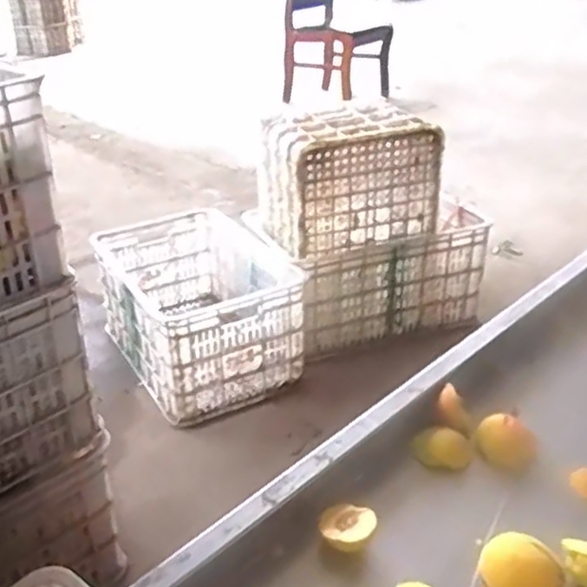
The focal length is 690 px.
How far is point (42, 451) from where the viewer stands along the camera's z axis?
3.134 feet

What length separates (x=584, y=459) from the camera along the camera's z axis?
0.82 m

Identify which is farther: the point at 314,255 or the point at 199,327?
the point at 314,255

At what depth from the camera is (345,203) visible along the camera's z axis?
159.8 centimetres

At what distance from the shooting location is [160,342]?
4.680ft

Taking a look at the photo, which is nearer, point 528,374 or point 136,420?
point 528,374

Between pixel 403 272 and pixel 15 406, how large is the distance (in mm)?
1067

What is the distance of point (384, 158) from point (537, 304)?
0.60 metres

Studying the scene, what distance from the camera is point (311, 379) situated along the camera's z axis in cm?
168.3

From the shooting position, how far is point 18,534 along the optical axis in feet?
3.18

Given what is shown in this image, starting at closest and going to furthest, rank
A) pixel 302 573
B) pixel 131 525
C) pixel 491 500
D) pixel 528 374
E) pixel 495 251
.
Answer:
pixel 302 573 < pixel 491 500 < pixel 528 374 < pixel 131 525 < pixel 495 251

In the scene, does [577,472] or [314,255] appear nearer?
[577,472]

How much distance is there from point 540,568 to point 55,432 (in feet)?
2.10

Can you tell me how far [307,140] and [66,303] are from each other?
0.82 metres

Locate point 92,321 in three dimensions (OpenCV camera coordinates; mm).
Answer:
(-592, 82, 1953)

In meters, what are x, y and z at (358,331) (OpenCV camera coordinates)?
(0.154, 0.093, 1.748)

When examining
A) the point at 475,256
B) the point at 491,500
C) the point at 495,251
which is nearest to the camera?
the point at 491,500

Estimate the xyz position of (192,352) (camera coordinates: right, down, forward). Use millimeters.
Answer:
(-217, 124, 1438)

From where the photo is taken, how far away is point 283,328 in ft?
5.03

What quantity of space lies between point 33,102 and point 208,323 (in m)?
0.73

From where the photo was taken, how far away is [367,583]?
2.242 feet

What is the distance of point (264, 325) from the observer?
150.8 centimetres

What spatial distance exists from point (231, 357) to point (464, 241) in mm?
654
